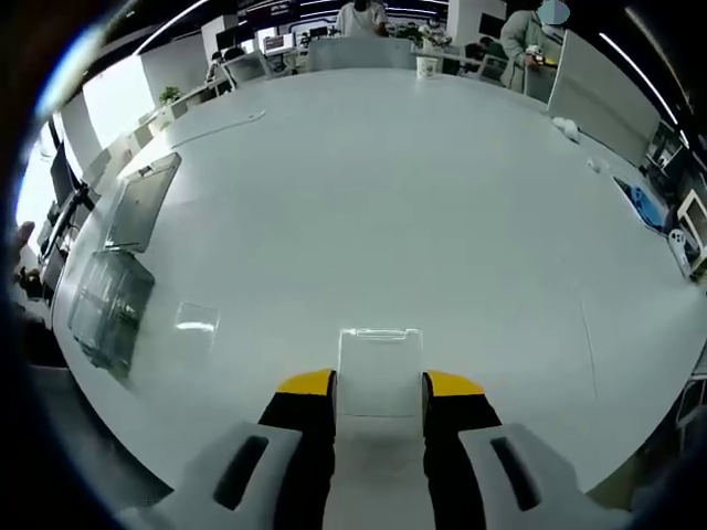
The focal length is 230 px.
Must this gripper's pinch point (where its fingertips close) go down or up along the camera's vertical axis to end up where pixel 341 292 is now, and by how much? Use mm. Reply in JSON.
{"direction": "up", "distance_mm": 40}

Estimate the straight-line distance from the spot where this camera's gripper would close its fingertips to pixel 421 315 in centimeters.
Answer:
3.8

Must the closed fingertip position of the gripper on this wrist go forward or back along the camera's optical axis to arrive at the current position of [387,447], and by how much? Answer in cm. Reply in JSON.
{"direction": "back", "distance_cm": 2.7}

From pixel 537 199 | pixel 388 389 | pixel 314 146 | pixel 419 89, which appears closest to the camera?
pixel 388 389

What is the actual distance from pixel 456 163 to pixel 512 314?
187mm

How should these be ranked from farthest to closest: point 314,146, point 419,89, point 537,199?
point 419,89 → point 314,146 → point 537,199

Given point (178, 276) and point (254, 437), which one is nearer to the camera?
point (254, 437)

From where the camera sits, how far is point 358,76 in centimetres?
58.3

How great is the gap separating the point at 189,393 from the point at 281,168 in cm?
25.0

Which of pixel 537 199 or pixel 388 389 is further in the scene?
pixel 537 199

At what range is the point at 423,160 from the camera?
0.24 meters

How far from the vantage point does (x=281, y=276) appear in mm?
163

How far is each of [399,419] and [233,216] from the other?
0.23 m

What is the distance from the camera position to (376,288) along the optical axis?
156 millimetres

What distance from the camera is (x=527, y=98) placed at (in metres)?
0.64

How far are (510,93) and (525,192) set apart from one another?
872 millimetres

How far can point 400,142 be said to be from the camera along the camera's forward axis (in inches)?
10.67

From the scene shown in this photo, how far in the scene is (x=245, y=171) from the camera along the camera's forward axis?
249 millimetres

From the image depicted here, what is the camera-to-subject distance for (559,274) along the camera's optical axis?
159mm

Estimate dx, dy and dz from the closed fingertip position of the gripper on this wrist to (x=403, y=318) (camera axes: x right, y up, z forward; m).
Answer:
(0.009, 0.024, 0.017)

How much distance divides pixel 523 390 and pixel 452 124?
1.271ft

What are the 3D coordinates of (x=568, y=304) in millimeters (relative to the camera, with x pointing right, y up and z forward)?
(167, -30, 143)

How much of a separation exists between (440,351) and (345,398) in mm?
63

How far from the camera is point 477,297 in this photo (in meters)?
0.15

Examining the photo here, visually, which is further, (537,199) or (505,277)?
(537,199)

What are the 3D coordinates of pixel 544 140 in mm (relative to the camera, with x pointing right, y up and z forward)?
(369, 274, 336)

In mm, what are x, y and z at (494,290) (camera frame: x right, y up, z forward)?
(90, -16, 153)
